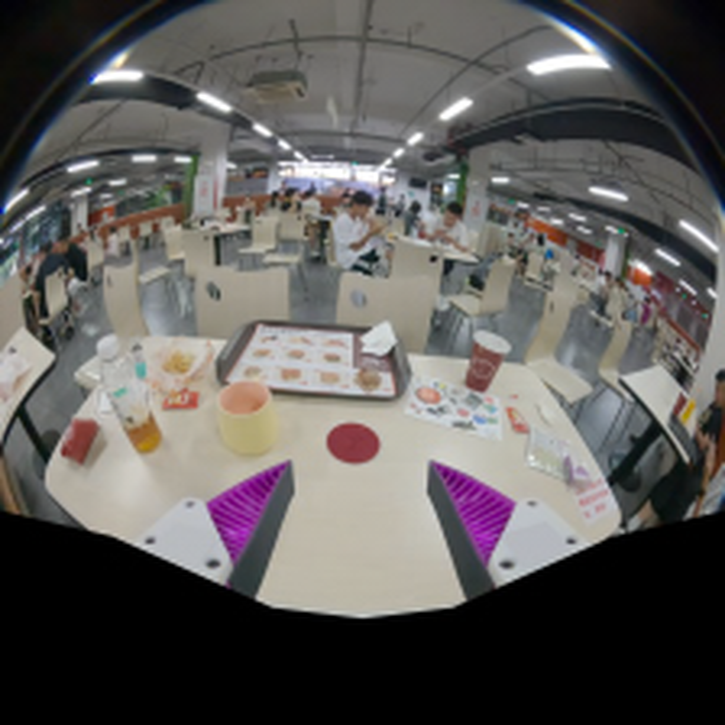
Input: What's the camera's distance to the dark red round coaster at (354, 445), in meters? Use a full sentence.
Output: Relative to the camera, the dark red round coaster at (354, 445) sits at a depth of 0.461 m.
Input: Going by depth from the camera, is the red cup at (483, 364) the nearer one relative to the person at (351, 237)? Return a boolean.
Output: true
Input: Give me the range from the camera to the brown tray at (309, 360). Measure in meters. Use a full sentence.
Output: The distance between the lens and the brown tray at (309, 360) is 0.645 m.
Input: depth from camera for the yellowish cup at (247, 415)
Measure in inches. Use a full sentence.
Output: The yellowish cup at (247, 415) sits 14.7 in from the camera.
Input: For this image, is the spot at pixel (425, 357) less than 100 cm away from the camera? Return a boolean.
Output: true
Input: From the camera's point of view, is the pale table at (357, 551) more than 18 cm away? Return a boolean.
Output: true
